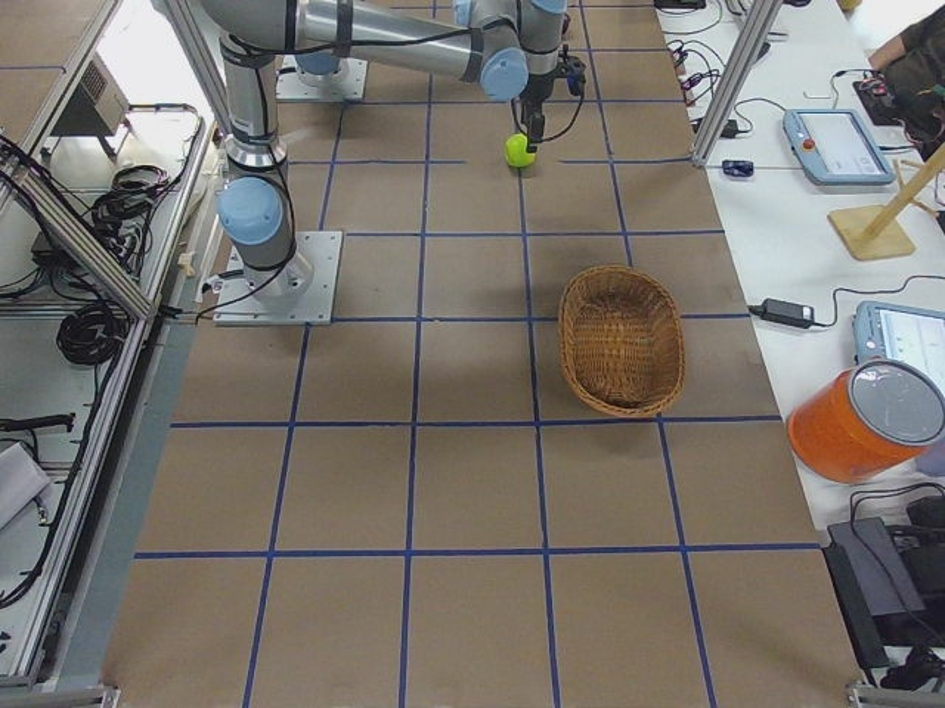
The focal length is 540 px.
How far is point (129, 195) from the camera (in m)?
2.242
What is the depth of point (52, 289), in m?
2.023
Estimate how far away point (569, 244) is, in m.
1.284
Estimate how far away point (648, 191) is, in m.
1.366
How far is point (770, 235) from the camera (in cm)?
139.4
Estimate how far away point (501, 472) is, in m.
1.016
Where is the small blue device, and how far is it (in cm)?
(733, 167), 149.2 cm
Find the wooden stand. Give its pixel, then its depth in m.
(874, 232), 1.365 m
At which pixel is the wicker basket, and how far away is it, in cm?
(622, 339), 113.2 cm
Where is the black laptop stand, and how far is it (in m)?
(888, 581), 0.903 m
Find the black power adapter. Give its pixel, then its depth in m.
(793, 314), 1.253 m
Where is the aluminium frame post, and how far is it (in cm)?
(753, 33), 110.5 cm
